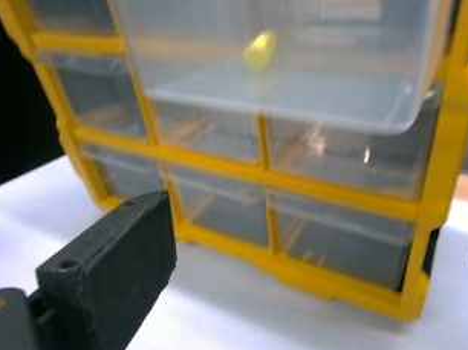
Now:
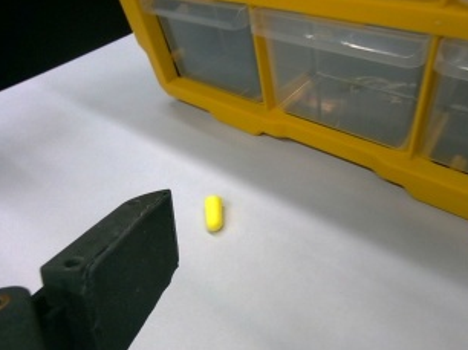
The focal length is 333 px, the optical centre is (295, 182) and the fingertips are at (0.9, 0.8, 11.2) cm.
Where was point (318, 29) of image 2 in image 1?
[201, 177]
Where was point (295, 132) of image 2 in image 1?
[198, 238]
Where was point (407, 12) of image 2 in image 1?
[246, 173]
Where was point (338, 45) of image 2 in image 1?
[213, 187]
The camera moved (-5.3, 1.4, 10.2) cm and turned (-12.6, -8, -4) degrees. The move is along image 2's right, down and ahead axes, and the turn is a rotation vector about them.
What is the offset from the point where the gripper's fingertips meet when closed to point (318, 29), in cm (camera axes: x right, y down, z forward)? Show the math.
In image 1: (201, 177)
Lens distortion: small
With the camera's turn undone = (201, 177) rotated by (12.6, 8, 4) degrees = (251, 98)
Parallax in y = 98 − 29 = 69 px
Pixels from centre = 98 − 182 = -84 px
Depth = (focal length × move down − pixels from centre × move ahead) ÷ parallax = (333 × 1.4 − (-84) × 10.2) ÷ 69 = (466.2 − (-856.8)) ÷ 69 = 1323 ÷ 69 = 19.2 cm
Right of the camera = (x − centre x) × depth ÷ focal length = (318 − 295) × 19.2 ÷ 333 = 1.3 cm
Down from the camera = (y − centre y) × depth ÷ focal length = (29 − 182) × 19.2 ÷ 333 = -8.8 cm
From the fingertips = (right, down, depth) − fingertips = (1.3, -8.8, 19.2) − (0.9, 0.8, 11.2) = (0.4, -9.6, 8.0) cm
If I closed now, would that point be between the fingertips? no
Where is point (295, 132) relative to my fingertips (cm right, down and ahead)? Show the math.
In image 1: (198, 238)
Lens distortion: small
With the camera's turn undone = (198, 238) rotated by (12.6, 8, 4) degrees = (247, 159)
Parallax in x = 247 − 295 = -48 px
Pixels from centre = 247 − 295 = -48 px
Depth = (focal length × move right − pixels from centre × move ahead) ÷ parallax = (333 × (-5.3) − (-48) × 10.2) ÷ (-48) = (-1764.9 − (-489.6)) ÷ (-48) = -1275.3 ÷ (-48) = 26.6 cm
Right of the camera = (x − centre x) × depth ÷ focal length = (295 − 295) × 26.6 ÷ 333 = 0.0 cm
Down from the camera = (y − centre y) × depth ÷ focal length = (132 − 182) × 26.6 ÷ 333 = -4.0 cm
From the fingertips = (right, down, depth) − fingertips = (0.0, -4.0, 26.6) − (0.9, 0.8, 11.2) = (-0.9, -4.8, 15.4) cm
If I closed now, would that point be between the fingertips? no
